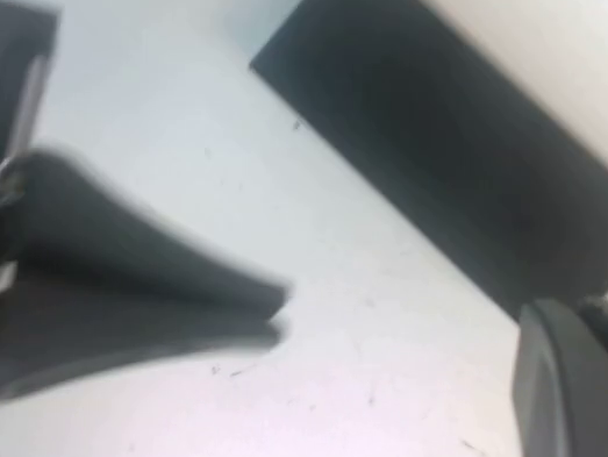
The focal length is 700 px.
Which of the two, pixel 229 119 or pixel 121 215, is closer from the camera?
pixel 121 215

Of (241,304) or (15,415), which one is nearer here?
(241,304)

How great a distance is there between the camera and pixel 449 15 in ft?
1.074

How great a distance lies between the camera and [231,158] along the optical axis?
35.1 centimetres

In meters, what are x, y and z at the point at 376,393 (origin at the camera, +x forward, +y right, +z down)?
(0.338, 0.035, 0.079)

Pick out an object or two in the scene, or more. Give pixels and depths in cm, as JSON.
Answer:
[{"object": "case", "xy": [458, 143], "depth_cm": 29.3}]

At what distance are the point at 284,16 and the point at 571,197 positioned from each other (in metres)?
0.161

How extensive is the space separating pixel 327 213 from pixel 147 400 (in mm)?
135

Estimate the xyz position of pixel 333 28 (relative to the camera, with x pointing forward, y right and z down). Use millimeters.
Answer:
(303, 13, -87)

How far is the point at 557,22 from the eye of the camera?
0.317 metres

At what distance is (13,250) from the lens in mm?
162

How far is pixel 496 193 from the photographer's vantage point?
291mm

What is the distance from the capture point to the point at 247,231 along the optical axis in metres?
0.350

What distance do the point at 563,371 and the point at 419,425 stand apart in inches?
9.94

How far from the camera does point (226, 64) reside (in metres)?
0.351

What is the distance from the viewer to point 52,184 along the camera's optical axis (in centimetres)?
16.9

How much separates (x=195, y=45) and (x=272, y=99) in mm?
49
